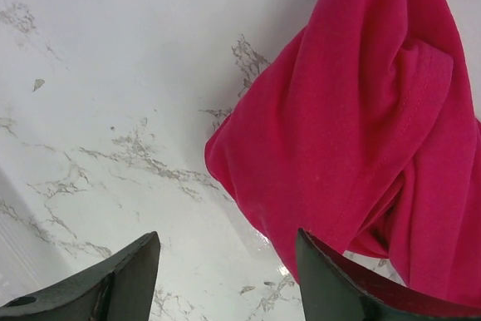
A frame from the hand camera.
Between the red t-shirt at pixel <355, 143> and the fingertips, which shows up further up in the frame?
The red t-shirt at pixel <355, 143>
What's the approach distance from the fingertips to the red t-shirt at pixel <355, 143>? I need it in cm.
Approximately 6.2 cm
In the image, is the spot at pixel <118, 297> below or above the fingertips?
Below
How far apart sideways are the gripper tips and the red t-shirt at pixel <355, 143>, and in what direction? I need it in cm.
Right: 7.4 cm
